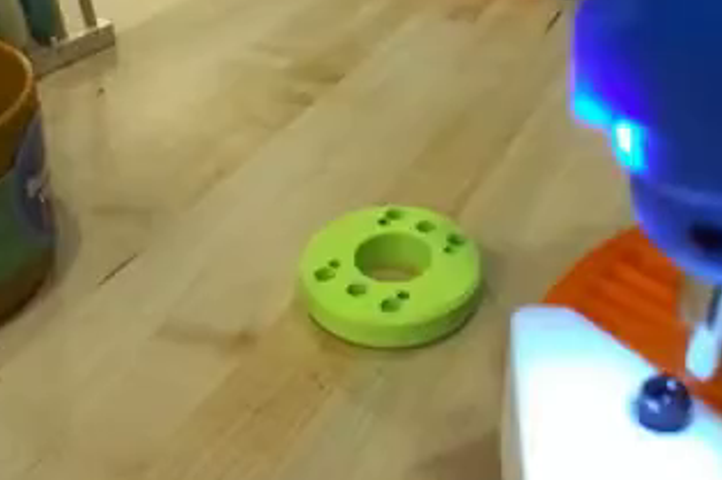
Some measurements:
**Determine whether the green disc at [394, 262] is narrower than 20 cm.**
yep

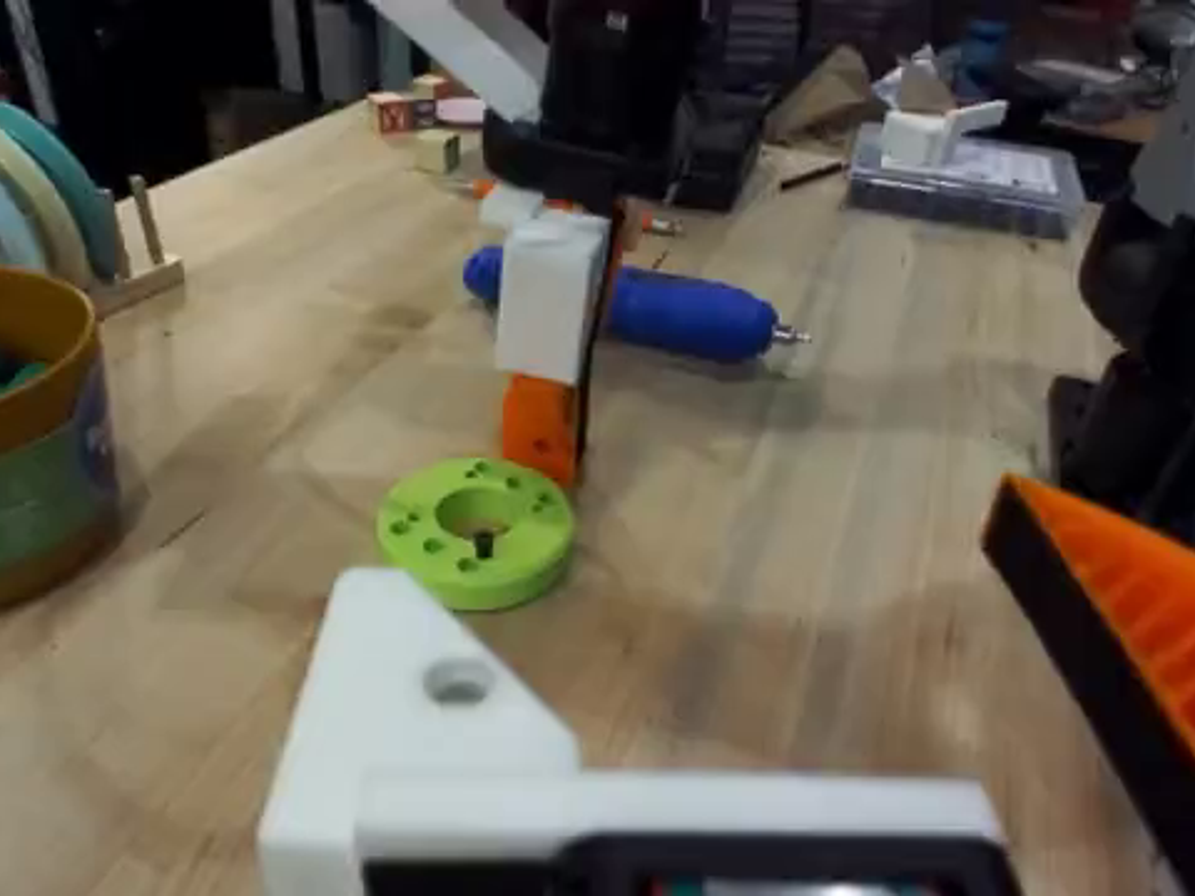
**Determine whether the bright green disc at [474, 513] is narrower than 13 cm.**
yep

